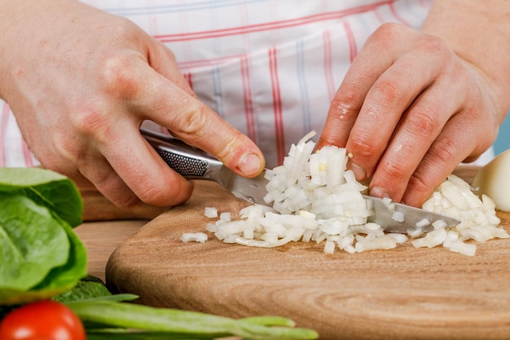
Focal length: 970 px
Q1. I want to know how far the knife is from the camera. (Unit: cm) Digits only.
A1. 61.3

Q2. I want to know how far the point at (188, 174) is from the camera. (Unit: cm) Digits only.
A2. 62.9

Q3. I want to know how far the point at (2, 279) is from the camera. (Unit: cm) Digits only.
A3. 40.8

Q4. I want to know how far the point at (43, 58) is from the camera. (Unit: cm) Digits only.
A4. 59.9

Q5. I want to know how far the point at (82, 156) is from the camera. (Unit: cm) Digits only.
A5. 61.4

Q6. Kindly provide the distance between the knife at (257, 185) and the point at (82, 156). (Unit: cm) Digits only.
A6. 11.2

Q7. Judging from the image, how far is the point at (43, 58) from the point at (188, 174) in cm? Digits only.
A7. 11.7

